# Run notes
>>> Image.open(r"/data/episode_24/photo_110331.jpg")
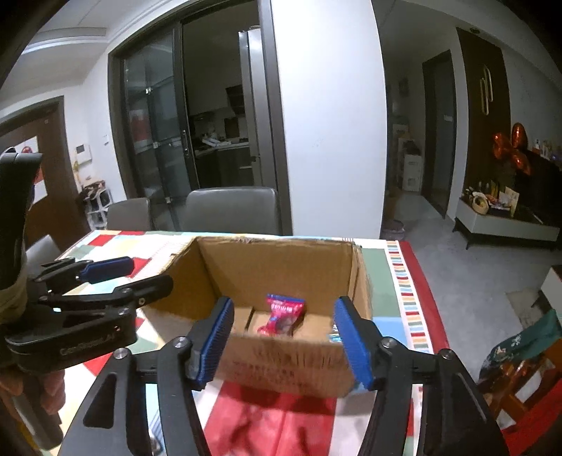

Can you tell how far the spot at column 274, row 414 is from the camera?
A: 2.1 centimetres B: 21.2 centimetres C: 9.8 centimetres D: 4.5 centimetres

B

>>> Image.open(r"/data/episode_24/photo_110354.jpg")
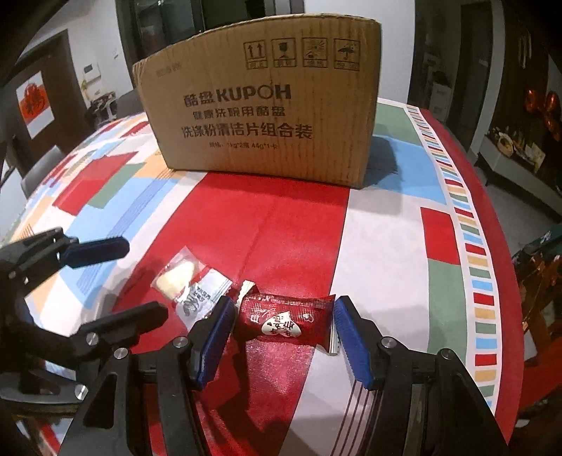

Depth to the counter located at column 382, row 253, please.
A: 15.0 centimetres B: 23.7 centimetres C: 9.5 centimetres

A

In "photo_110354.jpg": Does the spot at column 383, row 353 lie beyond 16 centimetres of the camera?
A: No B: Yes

A

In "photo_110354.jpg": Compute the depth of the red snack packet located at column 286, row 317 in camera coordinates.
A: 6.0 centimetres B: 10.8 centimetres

B

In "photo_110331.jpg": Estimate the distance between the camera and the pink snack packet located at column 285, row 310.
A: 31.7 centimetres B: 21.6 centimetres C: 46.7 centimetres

A

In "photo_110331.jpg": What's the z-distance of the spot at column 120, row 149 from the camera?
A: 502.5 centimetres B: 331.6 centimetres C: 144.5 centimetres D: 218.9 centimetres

C

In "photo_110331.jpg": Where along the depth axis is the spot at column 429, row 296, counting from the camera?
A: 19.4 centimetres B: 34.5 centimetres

B

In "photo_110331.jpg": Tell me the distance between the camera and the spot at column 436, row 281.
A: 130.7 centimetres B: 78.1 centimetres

A

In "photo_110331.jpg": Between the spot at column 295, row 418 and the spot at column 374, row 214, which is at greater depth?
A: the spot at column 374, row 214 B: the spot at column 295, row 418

A

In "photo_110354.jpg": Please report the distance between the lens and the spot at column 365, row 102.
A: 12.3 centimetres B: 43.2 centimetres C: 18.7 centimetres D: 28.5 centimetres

A

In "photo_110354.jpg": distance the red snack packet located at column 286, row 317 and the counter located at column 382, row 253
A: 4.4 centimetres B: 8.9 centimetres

B

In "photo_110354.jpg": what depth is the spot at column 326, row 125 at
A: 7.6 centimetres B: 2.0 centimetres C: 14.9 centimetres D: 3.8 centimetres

C

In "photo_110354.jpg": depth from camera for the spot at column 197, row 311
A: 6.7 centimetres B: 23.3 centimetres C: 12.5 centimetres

C

